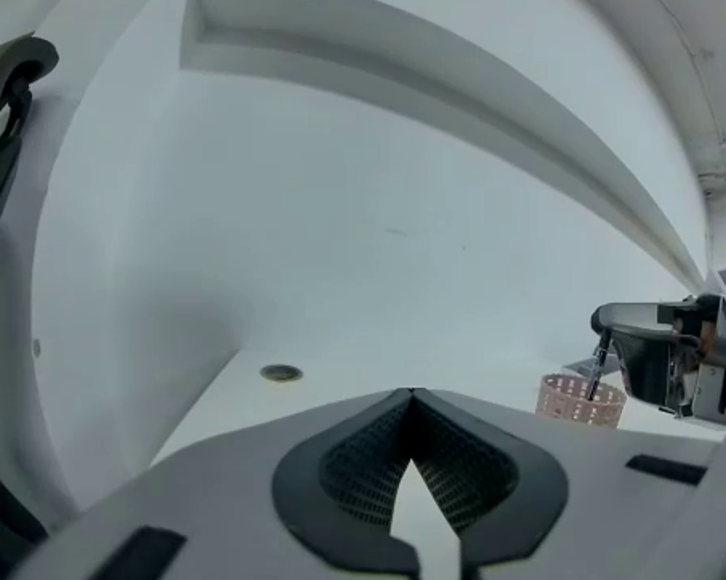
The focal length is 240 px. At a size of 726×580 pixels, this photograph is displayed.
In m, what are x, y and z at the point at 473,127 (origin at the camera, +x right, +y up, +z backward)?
(0.291, 0.448, -0.528)

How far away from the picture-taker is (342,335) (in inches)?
20.09

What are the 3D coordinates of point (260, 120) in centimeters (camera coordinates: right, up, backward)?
(-23.0, 34.8, -43.4)

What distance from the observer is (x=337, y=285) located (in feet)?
1.64

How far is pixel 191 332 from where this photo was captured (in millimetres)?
449

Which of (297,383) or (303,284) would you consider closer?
(297,383)

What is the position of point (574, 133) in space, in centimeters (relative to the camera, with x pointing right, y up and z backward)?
(65.0, 48.9, -48.5)

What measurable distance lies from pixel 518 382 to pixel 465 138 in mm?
624

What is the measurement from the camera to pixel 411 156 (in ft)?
1.65

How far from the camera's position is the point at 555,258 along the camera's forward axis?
0.63 meters

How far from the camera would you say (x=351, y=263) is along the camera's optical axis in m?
0.50

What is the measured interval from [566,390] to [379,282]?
388 millimetres

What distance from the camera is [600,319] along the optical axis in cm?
17.7

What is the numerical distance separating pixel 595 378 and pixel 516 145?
0.71 metres

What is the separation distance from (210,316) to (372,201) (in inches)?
15.89

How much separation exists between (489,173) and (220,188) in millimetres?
650

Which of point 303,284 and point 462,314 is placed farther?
point 462,314

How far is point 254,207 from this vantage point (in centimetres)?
45.3

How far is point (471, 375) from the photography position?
49.1 cm

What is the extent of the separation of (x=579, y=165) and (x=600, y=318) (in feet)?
2.92
